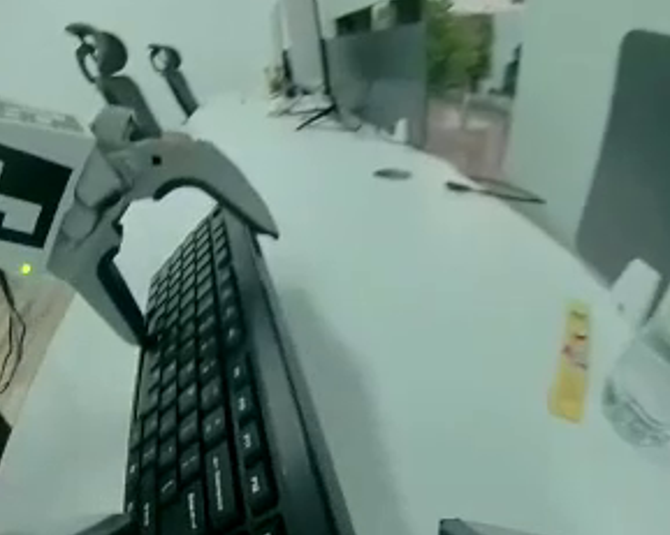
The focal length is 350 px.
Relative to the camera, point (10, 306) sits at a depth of 1.679 meters.
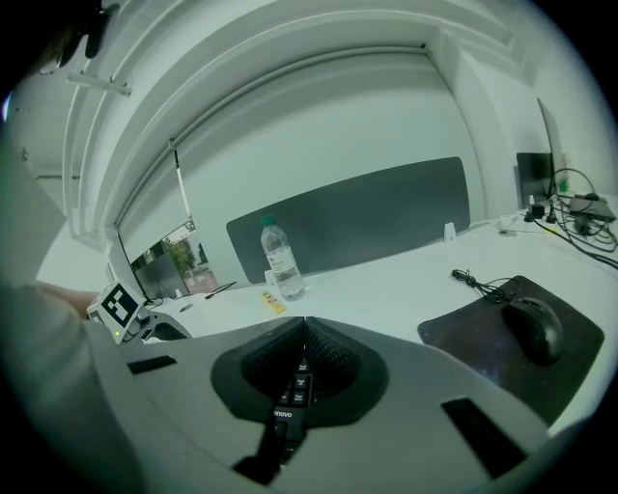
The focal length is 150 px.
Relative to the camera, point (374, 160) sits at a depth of 0.566 meters.
